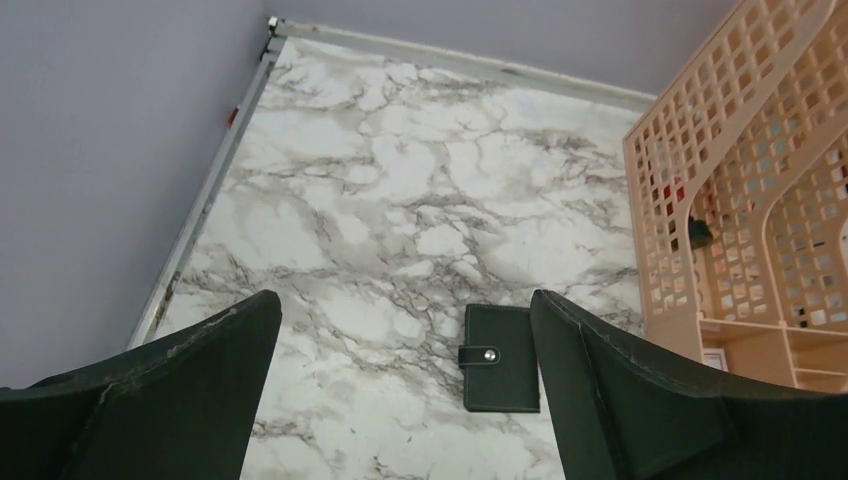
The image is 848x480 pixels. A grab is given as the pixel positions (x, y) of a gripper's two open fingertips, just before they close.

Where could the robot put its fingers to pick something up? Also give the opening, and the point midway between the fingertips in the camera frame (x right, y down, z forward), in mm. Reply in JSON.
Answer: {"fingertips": [[449, 362], [535, 356]], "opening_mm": 90, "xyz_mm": [66, 118, 446]}

